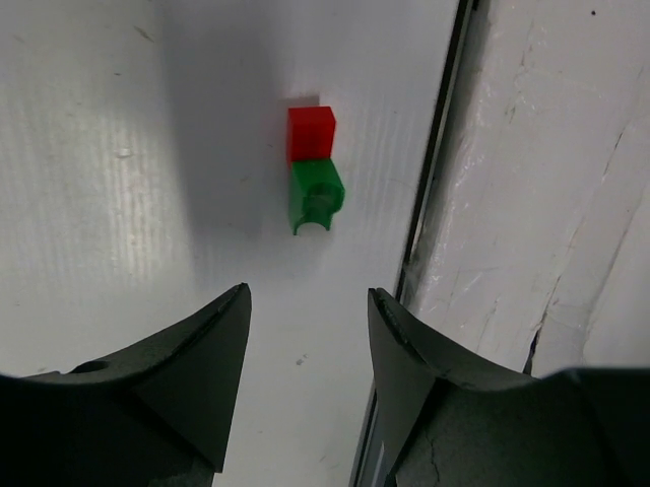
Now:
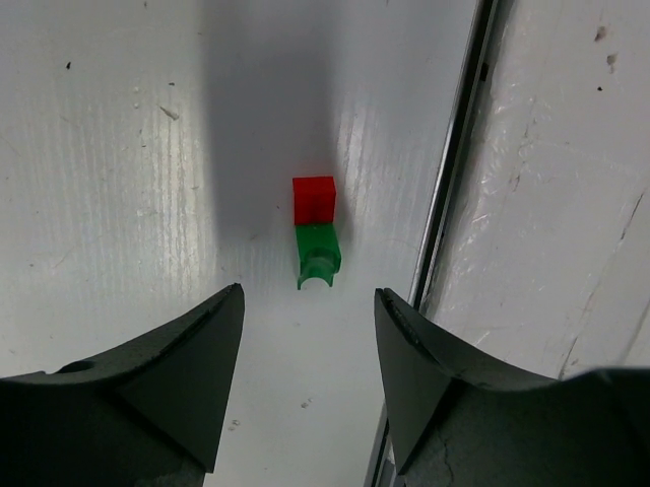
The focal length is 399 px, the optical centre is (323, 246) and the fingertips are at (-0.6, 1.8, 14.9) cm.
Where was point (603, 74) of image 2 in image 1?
out of view
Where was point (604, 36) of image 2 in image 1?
out of view
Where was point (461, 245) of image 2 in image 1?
[458, 182]
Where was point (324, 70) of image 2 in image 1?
out of view
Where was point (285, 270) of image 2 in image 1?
[280, 214]
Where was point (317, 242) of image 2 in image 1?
[318, 178]
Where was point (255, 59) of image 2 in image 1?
out of view
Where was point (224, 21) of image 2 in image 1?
out of view
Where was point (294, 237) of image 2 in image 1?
[290, 175]
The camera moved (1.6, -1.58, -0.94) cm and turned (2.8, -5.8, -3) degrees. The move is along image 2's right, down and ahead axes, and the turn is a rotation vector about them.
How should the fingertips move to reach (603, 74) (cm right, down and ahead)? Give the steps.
Match in image 1: out of view, so can't triangulate
Depth by eye ~ 15.5 cm
Right of the camera ~ 11.1 cm
Down from the camera ~ -6.8 cm
From the fingertips = (right, down, depth) - fingertips = (11.1, -6.8, 15.5) - (-0.6, 1.8, 14.9) = (11.7, -8.6, 0.6) cm
Would closing now pinch that exact spot? no
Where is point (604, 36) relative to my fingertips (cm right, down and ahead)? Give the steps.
Match in image 1: out of view, so can't triangulate
Depth by eye ~ 14.9 cm
Right of the camera ~ 10.7 cm
Down from the camera ~ -8.0 cm
From the fingertips = (right, down, depth) - fingertips = (10.7, -8.0, 14.9) - (-0.6, 1.8, 14.9) = (11.3, -9.8, 0.0) cm
Would closing now pinch that exact spot? no
